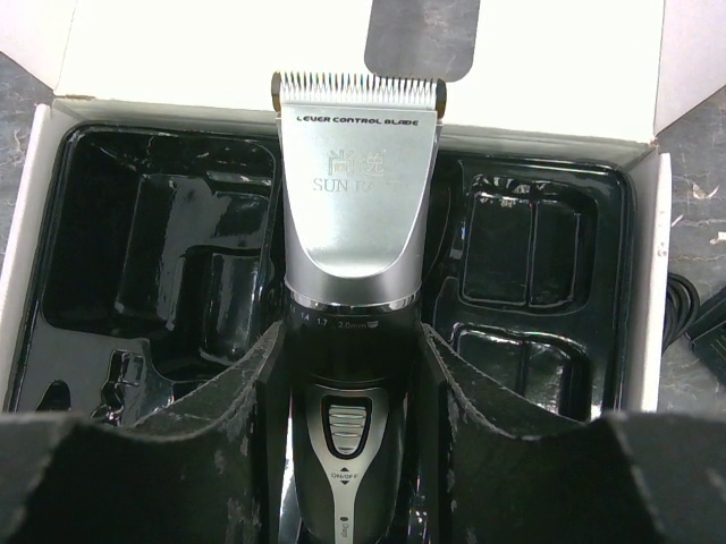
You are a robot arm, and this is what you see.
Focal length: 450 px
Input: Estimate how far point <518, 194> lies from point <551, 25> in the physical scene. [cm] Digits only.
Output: 6.8
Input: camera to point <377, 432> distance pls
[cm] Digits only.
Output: 12.7
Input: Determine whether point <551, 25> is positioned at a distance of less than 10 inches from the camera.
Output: Yes.
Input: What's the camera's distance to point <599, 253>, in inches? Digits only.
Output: 6.8
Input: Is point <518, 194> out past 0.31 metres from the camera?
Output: No.
